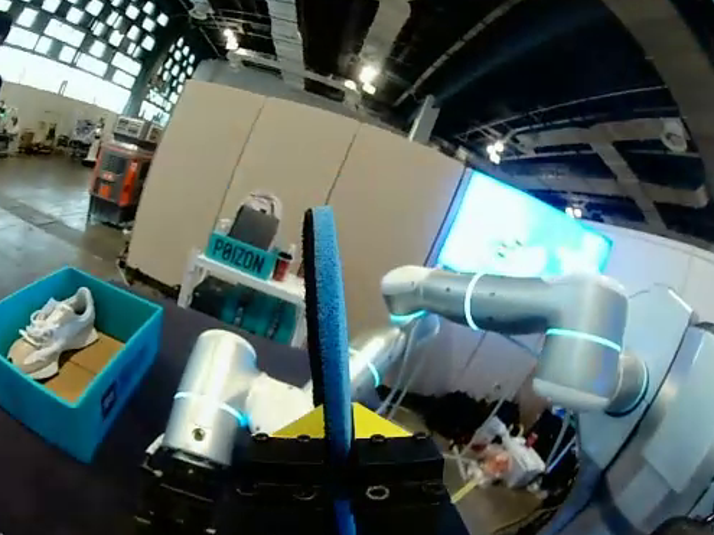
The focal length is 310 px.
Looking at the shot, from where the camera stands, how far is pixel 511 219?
1.680m

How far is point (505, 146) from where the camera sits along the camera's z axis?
624.1 cm

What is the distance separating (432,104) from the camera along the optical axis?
5685 millimetres

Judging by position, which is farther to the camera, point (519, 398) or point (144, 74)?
point (144, 74)

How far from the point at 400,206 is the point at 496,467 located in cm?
199.7

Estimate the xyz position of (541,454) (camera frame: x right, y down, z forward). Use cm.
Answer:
(151.2, 145.8, 177.1)

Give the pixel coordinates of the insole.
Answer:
(323, 310)

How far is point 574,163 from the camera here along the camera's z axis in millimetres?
5342

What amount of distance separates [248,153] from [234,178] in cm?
21.3

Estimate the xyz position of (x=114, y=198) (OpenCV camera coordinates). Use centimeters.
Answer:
(-306.0, -95.4, 292.0)

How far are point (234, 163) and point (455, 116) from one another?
5687mm

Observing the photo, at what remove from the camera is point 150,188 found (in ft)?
6.700

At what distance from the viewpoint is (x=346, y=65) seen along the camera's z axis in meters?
5.789

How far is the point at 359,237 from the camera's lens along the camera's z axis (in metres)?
2.092

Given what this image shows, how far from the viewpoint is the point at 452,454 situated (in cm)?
187.5

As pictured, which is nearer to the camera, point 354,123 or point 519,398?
point 354,123

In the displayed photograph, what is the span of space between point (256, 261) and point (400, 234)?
38.62 inches

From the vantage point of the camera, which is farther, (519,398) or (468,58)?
(468,58)
